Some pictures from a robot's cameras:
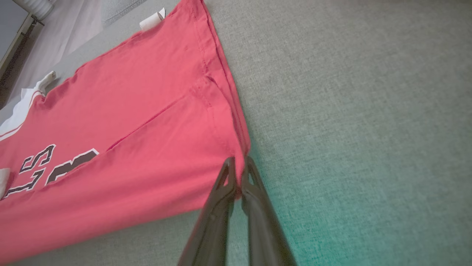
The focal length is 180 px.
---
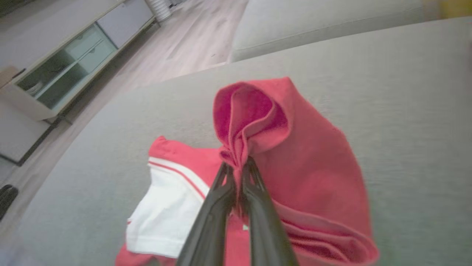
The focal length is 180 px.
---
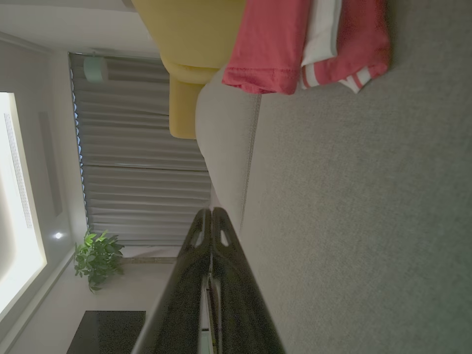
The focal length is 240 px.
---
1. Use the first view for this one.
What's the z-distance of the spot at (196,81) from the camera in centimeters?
Maybe 15.7 cm.
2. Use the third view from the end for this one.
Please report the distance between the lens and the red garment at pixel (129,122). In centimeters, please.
I'd say 17.3 cm.
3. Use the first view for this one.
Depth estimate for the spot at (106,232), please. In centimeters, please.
I'd estimate 14.0 cm.
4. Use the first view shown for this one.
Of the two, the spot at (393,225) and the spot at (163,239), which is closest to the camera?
The spot at (393,225) is closest.
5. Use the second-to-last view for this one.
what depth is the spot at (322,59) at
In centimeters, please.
Close to 31.1 cm.
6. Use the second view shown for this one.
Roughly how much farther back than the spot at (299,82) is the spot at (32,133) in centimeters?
The spot at (32,133) sits 131.4 cm further back.
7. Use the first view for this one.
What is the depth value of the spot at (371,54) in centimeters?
It's 12.7 cm away.
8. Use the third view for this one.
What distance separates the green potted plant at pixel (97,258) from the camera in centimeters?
Roughly 313.4 cm from the viewpoint.
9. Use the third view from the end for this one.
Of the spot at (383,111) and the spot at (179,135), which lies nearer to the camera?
Going with the spot at (383,111).
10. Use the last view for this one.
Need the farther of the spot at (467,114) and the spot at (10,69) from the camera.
the spot at (10,69)
